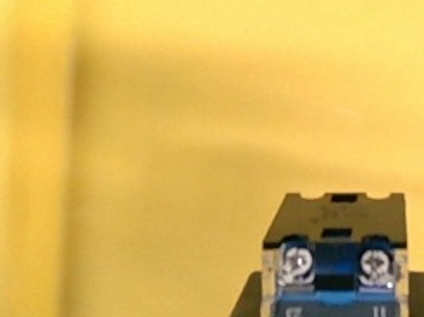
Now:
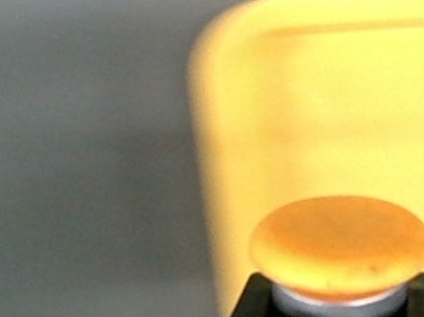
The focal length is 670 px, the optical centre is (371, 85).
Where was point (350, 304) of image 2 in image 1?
moved
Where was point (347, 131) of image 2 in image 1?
[152, 21]
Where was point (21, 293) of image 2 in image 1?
out of view
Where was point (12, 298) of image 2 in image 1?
out of view
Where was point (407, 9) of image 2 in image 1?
out of view
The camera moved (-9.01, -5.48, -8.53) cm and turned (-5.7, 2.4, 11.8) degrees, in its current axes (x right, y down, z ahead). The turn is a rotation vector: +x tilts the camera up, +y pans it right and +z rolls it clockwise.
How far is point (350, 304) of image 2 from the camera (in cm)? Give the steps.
Same point in image 1: it moved, so can't triangulate
Depth by eye: about 13.1 cm
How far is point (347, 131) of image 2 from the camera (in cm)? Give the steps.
Same point in image 1: (152, 21)
Lens distortion: small
Corrected for the turn = (152, 21) rotated by (5.7, -2.4, -11.8) degrees = (102, 3)
Disparity in x = 102 - 347 = -245 px
Pixels from centre = 102 - 371 = -269 px
Depth = (focal length * move right - pixels from centre * move ahead) / disparity = (670 * (-9.01) - (-269) * (-8.53)) / (-245) = (-6036.7 - 2294.57) / (-245) = -8331.27 / (-245) = 34.0 cm
